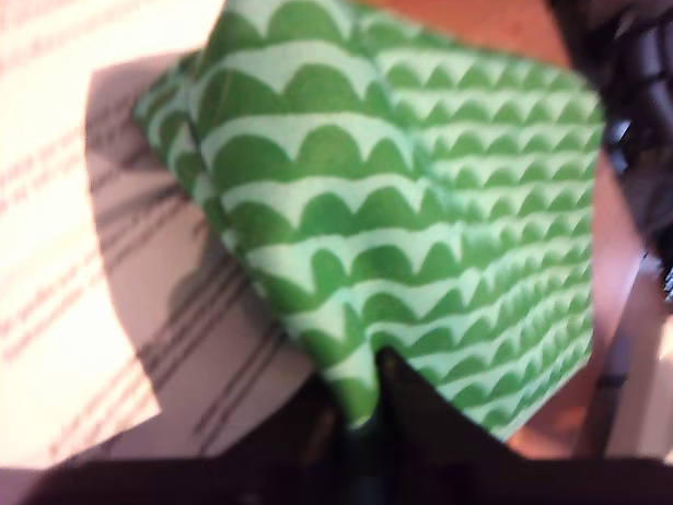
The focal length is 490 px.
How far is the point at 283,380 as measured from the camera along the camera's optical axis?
15.8 centimetres

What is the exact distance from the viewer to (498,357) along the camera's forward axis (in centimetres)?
16.7

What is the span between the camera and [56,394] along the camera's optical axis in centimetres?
11.6

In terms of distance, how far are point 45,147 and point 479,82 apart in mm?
138

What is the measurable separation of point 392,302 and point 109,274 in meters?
0.074

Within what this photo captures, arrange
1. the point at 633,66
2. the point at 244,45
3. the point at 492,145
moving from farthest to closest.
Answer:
1. the point at 633,66
2. the point at 492,145
3. the point at 244,45

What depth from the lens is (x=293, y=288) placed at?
0.104 m

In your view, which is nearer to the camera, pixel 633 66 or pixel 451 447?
pixel 451 447

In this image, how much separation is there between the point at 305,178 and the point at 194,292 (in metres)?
0.058

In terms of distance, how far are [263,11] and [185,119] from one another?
0.029 meters

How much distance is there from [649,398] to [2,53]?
1.309 feet

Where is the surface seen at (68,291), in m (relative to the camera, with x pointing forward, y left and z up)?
(0.122, 0.065, -0.009)

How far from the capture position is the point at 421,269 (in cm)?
13.4

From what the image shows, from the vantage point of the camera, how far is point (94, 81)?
13.6cm

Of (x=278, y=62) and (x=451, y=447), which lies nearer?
(x=451, y=447)

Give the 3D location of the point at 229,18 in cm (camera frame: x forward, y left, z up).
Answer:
(10.3, 2.2, 4.8)

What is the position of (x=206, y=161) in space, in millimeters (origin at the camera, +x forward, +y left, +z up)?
(107, 28, 20)

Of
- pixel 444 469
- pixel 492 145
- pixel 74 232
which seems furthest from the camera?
pixel 492 145

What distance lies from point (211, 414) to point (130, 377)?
2.5 cm

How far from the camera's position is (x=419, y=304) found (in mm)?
137

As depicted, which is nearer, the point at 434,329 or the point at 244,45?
the point at 244,45

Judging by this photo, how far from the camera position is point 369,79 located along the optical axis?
11.8 cm

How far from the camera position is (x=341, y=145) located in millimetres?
112
